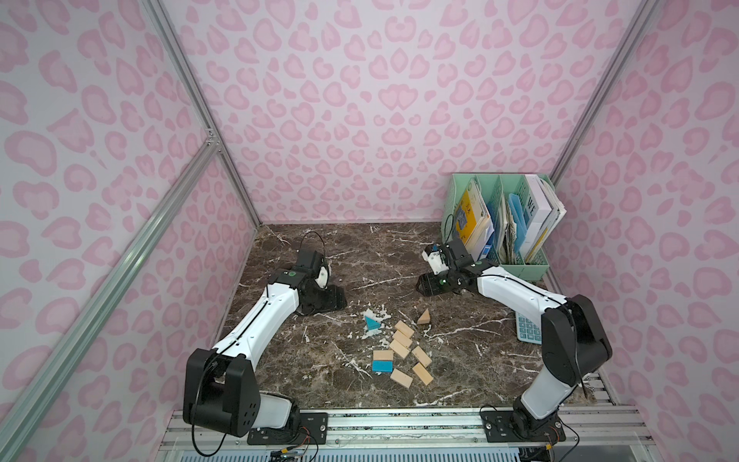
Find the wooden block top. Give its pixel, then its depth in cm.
(401, 326), 92.2 cm
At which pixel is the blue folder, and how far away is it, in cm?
(516, 208), 92.2 cm
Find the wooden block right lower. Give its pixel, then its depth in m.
(426, 377), 0.824 m
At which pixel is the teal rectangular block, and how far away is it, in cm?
(377, 366), 84.4 cm
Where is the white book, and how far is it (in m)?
(546, 211), 0.903 m
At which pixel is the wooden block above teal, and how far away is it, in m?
(379, 356), 0.864 m
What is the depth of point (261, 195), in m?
1.169
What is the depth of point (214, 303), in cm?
98.9
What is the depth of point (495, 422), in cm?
75.0
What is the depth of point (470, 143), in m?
1.007
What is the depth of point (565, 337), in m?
0.465
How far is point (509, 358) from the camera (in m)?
0.869
